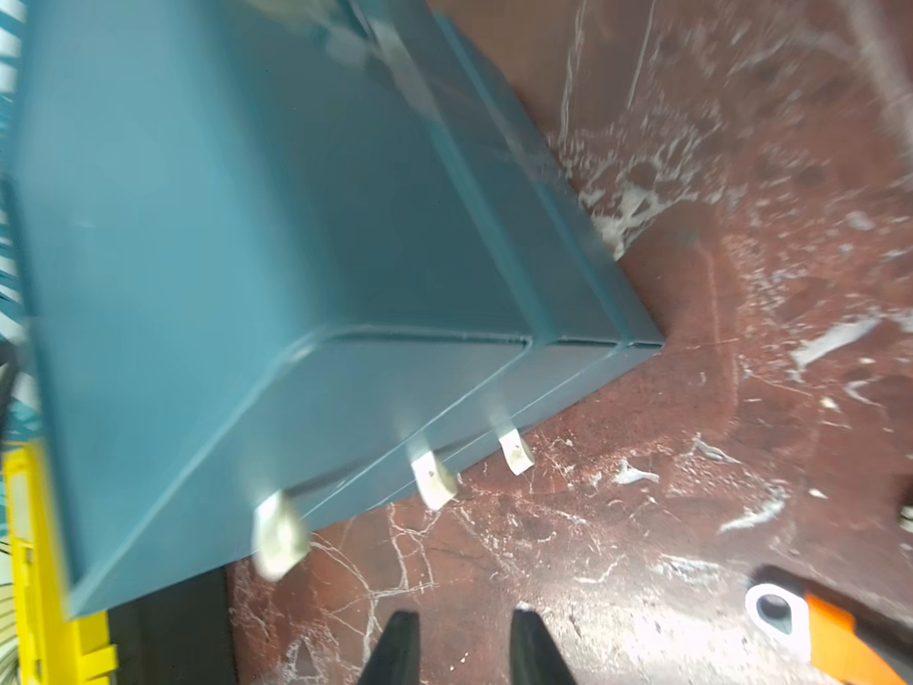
Q: From the wrist cam's point of view, where is the orange-handled wrench @ column 866, row 658 relative to the gripper's aim, horizontally and vertically?
A) left 0.17 meters, then down 0.10 meters
B) left 0.17 meters, then up 0.10 meters
C) right 0.17 meters, then down 0.10 meters
D) right 0.17 meters, then up 0.10 meters
A: C)
